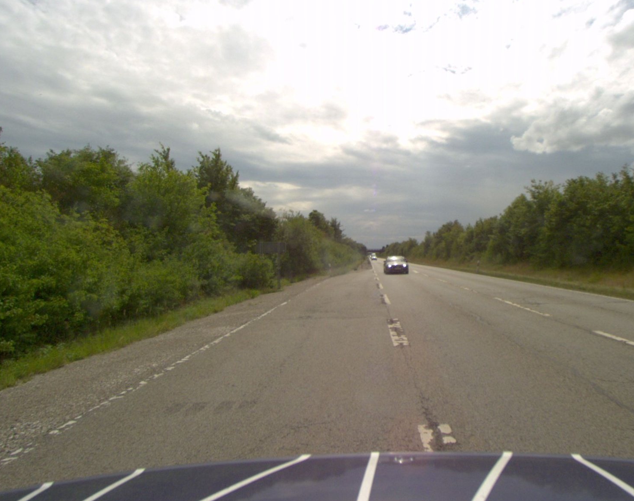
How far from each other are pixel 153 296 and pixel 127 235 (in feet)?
15.6

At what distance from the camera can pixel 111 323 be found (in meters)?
10.9

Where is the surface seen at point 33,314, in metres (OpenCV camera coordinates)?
(-4.96, 1.16, 7.89)

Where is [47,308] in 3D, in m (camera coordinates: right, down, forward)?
(-5.37, 1.20, 8.95)

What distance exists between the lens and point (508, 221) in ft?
117

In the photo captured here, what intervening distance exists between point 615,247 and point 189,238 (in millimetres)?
21255

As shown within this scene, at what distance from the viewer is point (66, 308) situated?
8.83 meters

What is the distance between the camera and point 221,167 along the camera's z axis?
2704 cm

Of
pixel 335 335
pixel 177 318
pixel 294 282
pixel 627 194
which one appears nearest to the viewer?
pixel 335 335

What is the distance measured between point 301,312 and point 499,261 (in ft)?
94.5

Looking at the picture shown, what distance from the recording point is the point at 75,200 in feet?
50.2

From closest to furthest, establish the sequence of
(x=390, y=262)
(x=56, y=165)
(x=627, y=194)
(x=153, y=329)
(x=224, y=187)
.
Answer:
(x=153, y=329) < (x=56, y=165) < (x=627, y=194) < (x=224, y=187) < (x=390, y=262)

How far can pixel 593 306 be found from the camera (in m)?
10.8

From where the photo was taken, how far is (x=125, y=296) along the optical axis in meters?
11.1

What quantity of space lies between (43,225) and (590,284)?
2203cm

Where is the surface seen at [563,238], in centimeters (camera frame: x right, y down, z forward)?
(1579, -78, 2284)

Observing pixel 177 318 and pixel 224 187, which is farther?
pixel 224 187

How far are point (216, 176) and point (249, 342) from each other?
69.1 ft

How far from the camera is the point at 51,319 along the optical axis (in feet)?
28.7

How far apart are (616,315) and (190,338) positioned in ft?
34.7

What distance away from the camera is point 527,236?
93.8 ft

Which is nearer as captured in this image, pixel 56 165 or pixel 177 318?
pixel 177 318

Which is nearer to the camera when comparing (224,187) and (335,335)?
(335,335)
